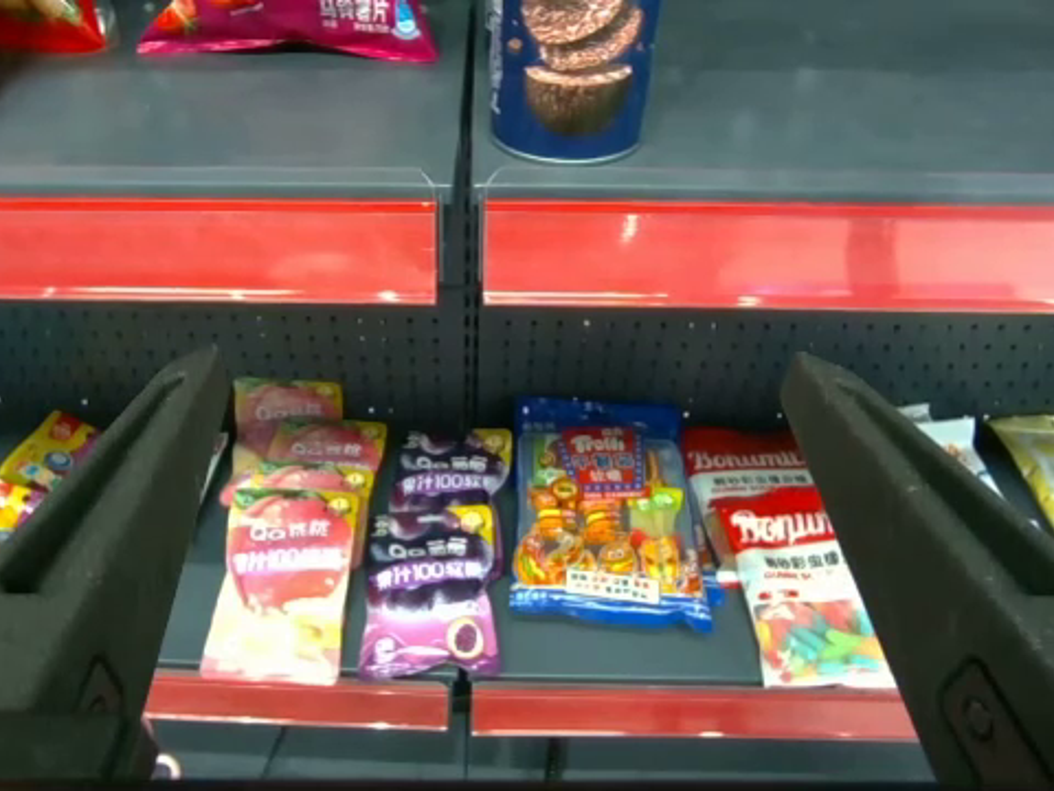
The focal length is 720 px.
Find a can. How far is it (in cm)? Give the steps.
Location: (572, 45)
Opposite edges: (492, 81), (648, 81)
Apparent size = 648 − 492 = 156 px
Actual size ≈ 6.2 cm
Depth = focal length × actual size ÷ apparent size = 720 × 6.2 ÷ 156 = 28.6 cm
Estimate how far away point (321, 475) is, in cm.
66.9
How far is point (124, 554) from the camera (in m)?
0.08
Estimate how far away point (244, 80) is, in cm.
37.4
